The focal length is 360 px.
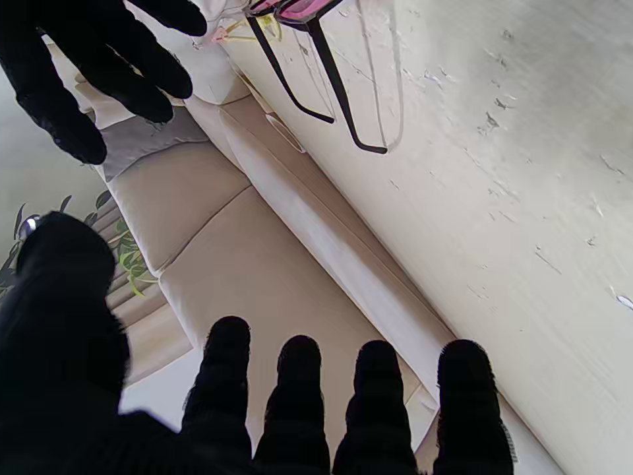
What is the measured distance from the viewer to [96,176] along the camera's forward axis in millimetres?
650

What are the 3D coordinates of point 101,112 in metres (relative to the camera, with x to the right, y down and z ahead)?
(-0.435, -0.252, 0.711)

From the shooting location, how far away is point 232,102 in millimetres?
686

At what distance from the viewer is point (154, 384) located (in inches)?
18.54

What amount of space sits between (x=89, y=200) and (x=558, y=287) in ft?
2.266

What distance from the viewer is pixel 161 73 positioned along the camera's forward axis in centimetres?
20.0

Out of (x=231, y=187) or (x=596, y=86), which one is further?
(x=231, y=187)

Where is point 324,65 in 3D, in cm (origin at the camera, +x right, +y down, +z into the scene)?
(0.7, -17.6, 37.3)

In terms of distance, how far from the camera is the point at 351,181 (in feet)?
1.671

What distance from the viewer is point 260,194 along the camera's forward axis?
23.09 inches

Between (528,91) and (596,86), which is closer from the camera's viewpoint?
(596,86)

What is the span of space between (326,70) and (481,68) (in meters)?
0.219

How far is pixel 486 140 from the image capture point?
217mm

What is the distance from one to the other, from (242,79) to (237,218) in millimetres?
309

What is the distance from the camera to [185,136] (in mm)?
662

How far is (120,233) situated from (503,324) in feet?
1.880

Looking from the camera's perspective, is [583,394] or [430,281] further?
[430,281]
